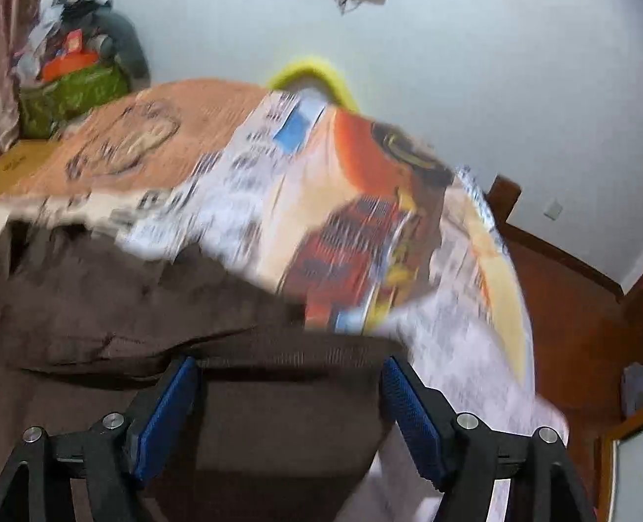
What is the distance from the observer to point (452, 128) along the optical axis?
111.0 centimetres

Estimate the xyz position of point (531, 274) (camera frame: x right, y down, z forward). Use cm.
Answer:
(103.0, 3.9, 122.7)

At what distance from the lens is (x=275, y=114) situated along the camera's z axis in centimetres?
48.4

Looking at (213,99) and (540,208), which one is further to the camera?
(540,208)

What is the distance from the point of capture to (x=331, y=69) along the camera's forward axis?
3.506 ft

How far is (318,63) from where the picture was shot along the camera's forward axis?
3.484 feet

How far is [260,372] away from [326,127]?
0.446 m

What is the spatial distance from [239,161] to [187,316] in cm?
21.9

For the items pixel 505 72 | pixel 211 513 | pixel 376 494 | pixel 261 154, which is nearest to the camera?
pixel 211 513

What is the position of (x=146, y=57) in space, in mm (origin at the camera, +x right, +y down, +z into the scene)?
(-828, -1056, 1083)

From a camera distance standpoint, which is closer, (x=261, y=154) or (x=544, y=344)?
(x=261, y=154)

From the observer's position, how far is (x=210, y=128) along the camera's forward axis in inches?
17.30

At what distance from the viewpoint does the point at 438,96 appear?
1.038 m

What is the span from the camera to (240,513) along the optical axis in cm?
8.3

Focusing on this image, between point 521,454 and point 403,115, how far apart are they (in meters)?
1.299

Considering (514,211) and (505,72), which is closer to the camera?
(505,72)

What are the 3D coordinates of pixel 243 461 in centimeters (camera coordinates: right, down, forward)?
(-2.8, 7.5, 9.4)

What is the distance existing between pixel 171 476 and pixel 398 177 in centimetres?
41.8

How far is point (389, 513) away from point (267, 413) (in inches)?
2.79

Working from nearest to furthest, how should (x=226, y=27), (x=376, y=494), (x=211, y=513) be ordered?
(x=211, y=513) < (x=376, y=494) < (x=226, y=27)

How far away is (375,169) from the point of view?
41.6cm

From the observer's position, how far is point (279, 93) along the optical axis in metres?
0.532

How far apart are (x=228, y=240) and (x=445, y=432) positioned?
17.7cm
